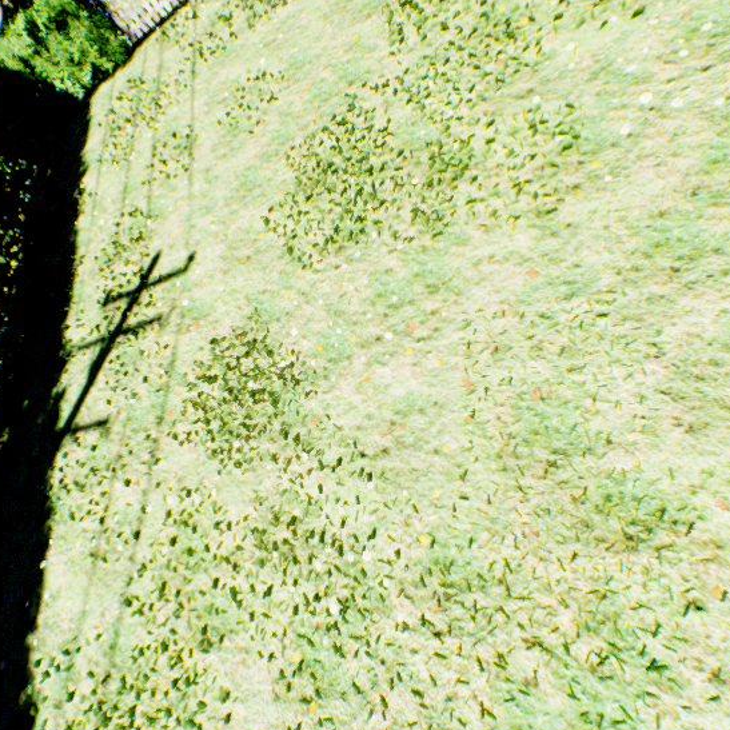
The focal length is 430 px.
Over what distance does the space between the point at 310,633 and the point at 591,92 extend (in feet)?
20.1

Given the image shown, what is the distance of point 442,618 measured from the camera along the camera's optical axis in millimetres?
3445

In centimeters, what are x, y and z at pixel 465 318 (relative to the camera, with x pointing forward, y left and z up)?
(437, -99, 46)

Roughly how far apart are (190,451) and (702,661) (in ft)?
16.7

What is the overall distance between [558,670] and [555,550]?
2.65ft

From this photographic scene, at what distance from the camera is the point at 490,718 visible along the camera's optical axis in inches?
121

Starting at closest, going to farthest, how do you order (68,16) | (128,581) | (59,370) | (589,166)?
(589,166)
(128,581)
(59,370)
(68,16)

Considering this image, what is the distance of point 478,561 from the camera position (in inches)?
138

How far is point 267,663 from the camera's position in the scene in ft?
12.7

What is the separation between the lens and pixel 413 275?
4.82 m

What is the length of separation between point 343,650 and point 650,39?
668 centimetres

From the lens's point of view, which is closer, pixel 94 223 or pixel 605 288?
pixel 605 288

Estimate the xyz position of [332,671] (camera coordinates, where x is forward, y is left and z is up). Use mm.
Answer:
(3619, 287, -2699)

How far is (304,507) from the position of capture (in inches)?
170

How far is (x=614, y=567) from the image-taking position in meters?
3.14

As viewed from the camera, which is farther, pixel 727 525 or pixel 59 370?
pixel 59 370

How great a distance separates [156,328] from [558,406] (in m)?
5.63

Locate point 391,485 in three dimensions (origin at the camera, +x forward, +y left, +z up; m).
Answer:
(4.03, -0.24, -1.15)

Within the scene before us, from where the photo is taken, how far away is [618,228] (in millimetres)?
4072

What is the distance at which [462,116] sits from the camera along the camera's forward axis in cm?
530

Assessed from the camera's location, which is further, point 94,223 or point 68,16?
point 68,16

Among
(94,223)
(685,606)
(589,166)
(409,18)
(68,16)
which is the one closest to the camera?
(685,606)

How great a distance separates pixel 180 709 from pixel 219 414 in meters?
3.05
